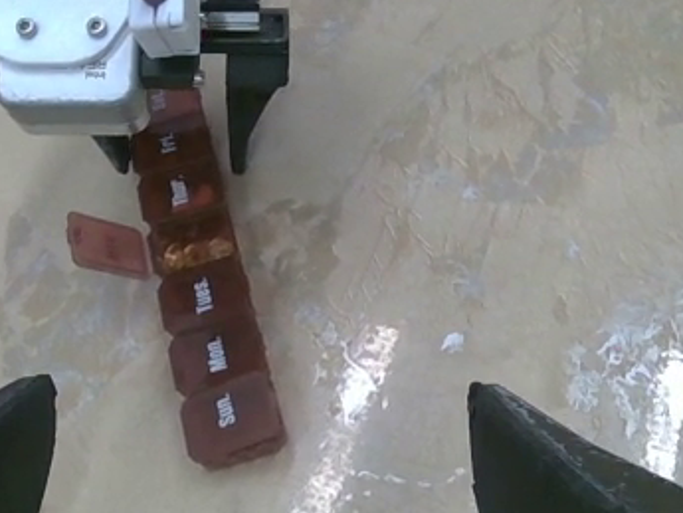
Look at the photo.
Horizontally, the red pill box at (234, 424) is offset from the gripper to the left.
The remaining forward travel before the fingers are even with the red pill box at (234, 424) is 78 mm.
